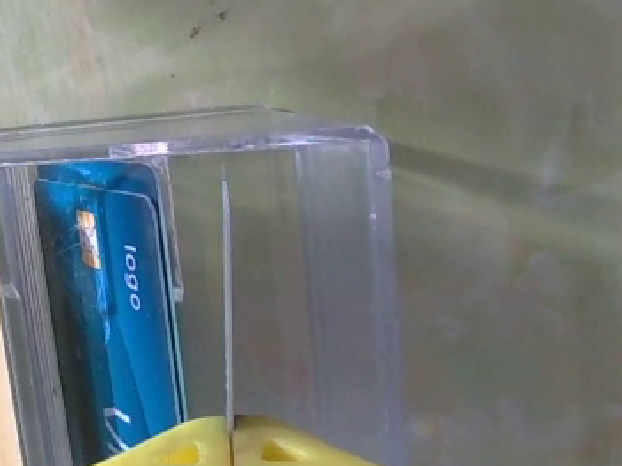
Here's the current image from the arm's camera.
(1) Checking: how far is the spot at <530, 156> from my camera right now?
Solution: 15.9cm
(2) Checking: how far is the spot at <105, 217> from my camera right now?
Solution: 12.1cm
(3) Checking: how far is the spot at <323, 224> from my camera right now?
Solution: 16.3cm
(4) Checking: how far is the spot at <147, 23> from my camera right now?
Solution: 15.6cm
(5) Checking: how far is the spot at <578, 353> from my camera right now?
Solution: 16.9cm
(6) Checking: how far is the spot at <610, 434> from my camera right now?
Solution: 17.3cm
